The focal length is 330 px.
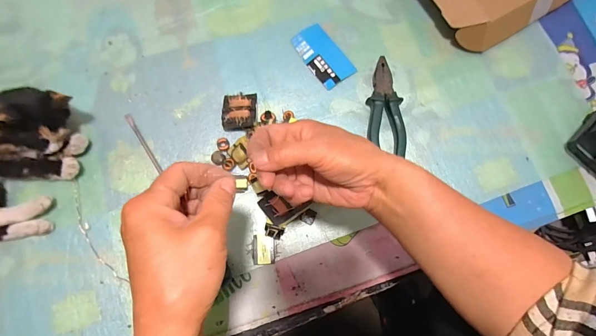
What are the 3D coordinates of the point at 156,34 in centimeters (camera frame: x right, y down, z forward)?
(-23.0, -21.8, 53.0)

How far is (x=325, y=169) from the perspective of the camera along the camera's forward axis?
266 millimetres

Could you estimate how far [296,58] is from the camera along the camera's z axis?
1.712 ft

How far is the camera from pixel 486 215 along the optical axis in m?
0.276

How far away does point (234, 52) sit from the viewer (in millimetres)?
524

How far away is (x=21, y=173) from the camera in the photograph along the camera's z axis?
1.462 ft

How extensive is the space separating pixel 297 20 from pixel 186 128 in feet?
0.817

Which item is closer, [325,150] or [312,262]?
[325,150]

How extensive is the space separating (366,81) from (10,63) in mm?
566

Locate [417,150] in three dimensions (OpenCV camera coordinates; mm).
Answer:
(179, -26, 489)

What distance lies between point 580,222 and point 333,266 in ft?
2.038

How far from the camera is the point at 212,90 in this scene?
20.04 inches

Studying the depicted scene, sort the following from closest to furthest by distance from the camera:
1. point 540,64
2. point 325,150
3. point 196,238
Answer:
point 196,238, point 325,150, point 540,64

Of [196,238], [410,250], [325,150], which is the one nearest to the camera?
[196,238]

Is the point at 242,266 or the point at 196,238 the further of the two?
the point at 242,266

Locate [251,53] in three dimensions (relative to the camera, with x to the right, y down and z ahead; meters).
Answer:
(-0.075, -0.183, 0.523)

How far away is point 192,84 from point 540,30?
22.51 inches

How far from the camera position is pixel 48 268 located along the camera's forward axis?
441mm

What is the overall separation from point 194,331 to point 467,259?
21.2 cm

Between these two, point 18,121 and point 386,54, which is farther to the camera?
point 386,54

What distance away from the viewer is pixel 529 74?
0.509m

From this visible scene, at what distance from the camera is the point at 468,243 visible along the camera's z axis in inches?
10.32
